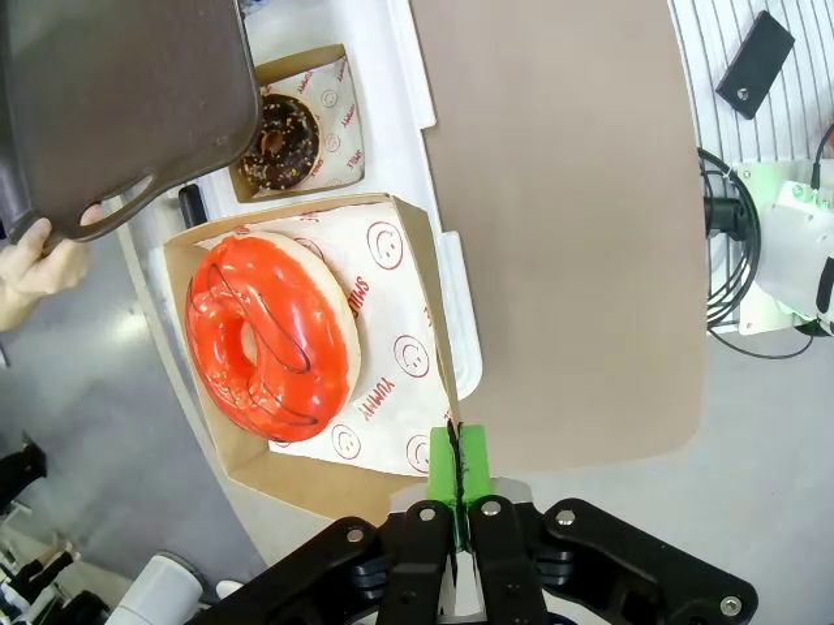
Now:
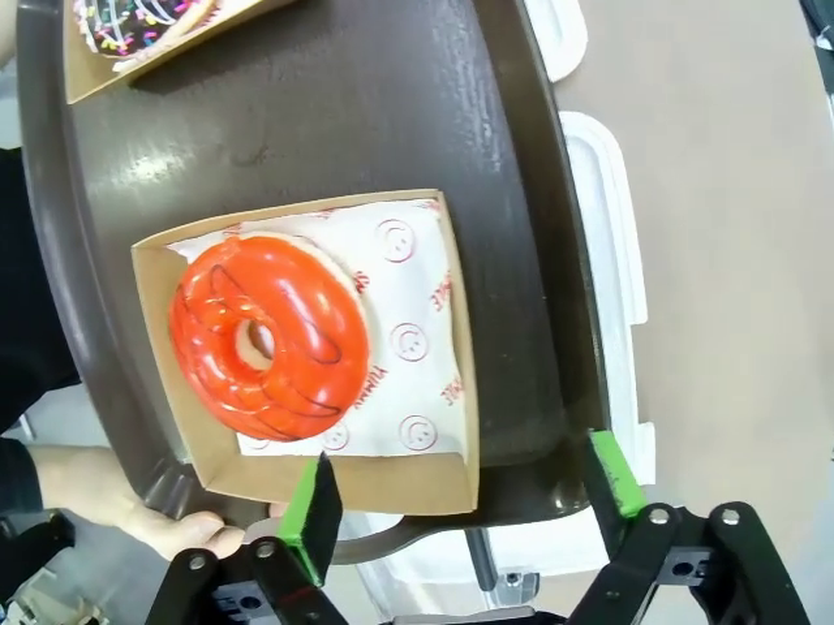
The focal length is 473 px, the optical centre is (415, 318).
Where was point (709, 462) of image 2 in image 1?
[544, 293]
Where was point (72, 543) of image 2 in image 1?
[44, 473]
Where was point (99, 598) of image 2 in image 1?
[73, 532]
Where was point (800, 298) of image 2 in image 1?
[628, 117]
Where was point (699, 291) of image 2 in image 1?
[501, 104]
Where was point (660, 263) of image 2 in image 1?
[457, 79]
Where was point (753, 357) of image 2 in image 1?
[577, 175]
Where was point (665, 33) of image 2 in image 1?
out of view
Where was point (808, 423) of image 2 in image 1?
[666, 263]
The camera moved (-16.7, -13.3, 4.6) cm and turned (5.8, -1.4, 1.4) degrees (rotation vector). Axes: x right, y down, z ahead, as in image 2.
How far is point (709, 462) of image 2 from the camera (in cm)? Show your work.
Match in image 1: (544, 293)
Lens distortion: too large to triangulate
Depth by eye: about 41.2 cm
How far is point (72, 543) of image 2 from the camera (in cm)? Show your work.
Match in image 1: (44, 473)
Lens distortion: too large to triangulate
Depth by eye: about 243.7 cm
